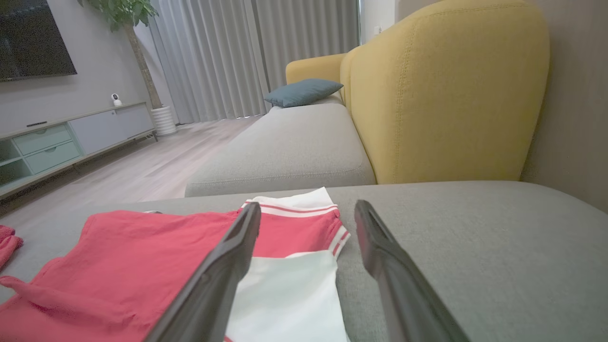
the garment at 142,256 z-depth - 31.4 cm
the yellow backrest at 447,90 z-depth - 44.6 cm
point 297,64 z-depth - 269.8 cm
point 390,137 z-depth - 54.0 cm
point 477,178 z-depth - 52.1 cm
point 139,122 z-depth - 273.2 cm
